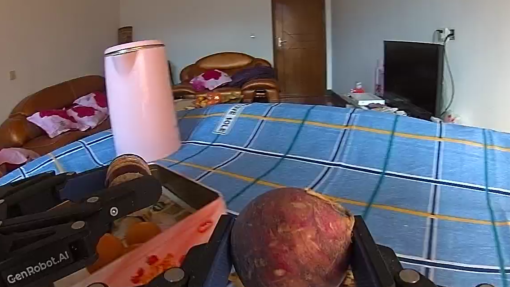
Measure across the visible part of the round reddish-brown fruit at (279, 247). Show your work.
Actual size ≈ 4.3 cm
Edges: (230, 242), (349, 255)
Size in the image = √((349 − 230)² + (255 − 242)²) = 120 px
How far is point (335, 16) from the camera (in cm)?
389.3
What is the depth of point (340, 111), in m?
0.47
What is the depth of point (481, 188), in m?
0.31
